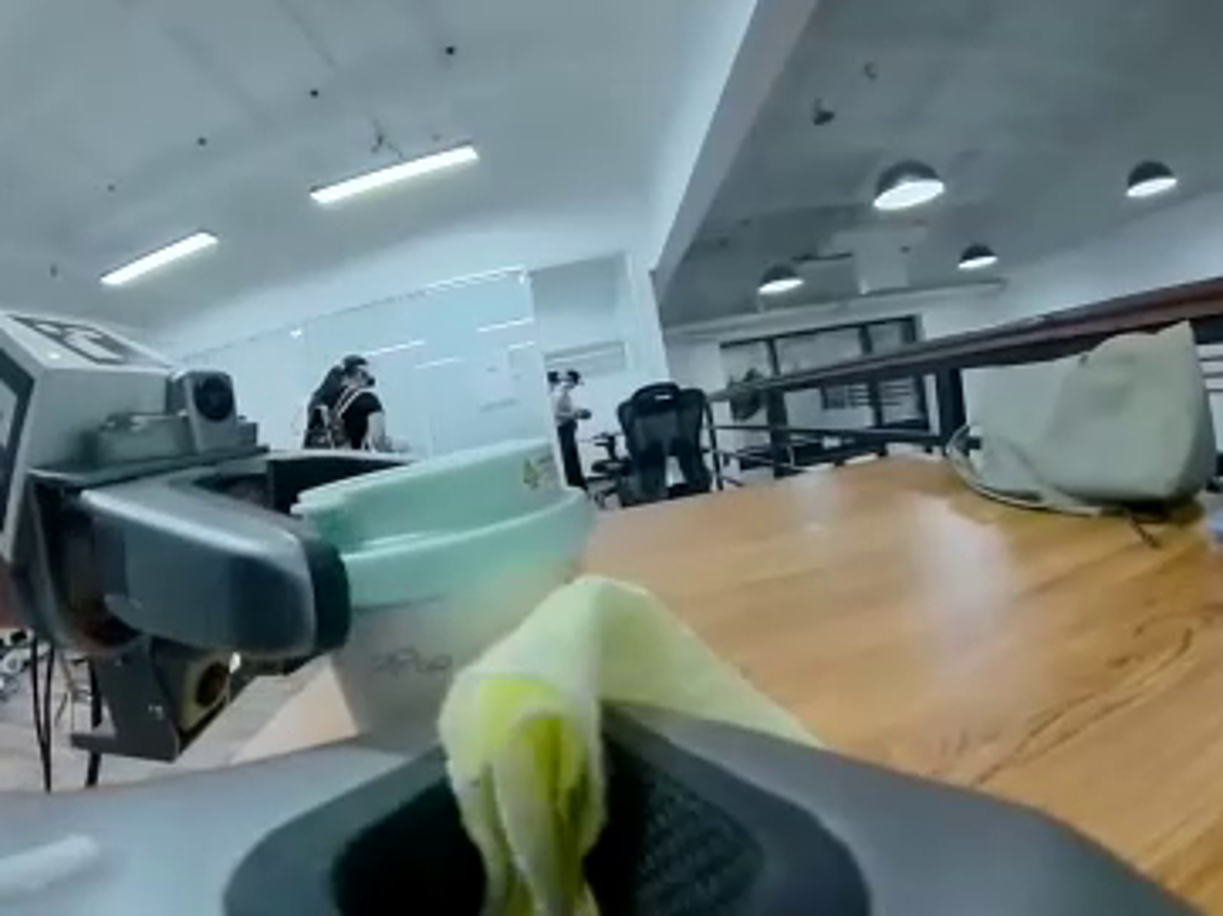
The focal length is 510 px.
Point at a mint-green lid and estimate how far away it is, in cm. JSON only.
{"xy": [420, 532], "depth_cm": 12.3}
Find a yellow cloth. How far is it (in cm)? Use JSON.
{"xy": [518, 718], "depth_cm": 8.2}
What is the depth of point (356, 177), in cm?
308.7
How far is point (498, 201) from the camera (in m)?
4.12
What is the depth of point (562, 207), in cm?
407.1
